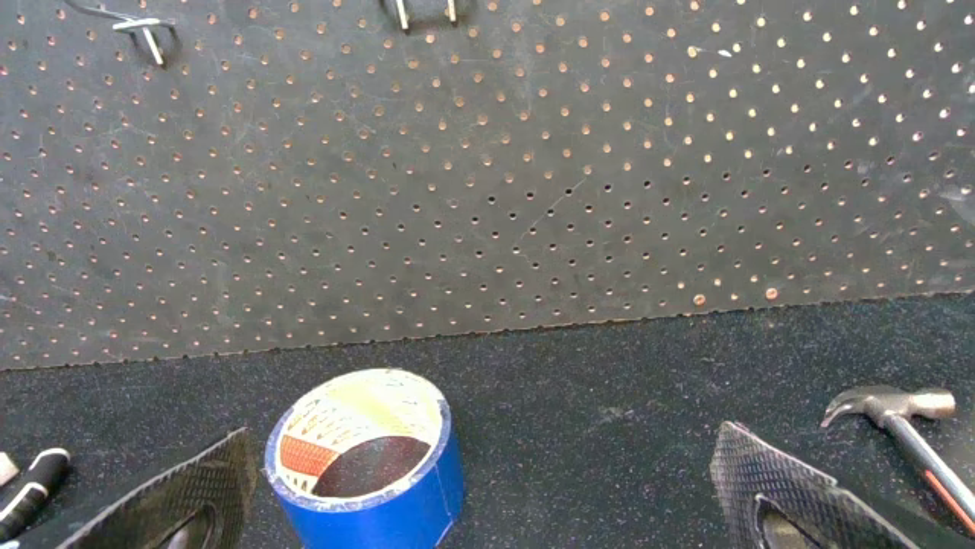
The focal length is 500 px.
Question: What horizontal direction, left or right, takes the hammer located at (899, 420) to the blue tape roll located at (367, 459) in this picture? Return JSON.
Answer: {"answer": "left"}

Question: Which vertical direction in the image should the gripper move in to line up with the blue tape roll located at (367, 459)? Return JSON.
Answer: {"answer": "down"}

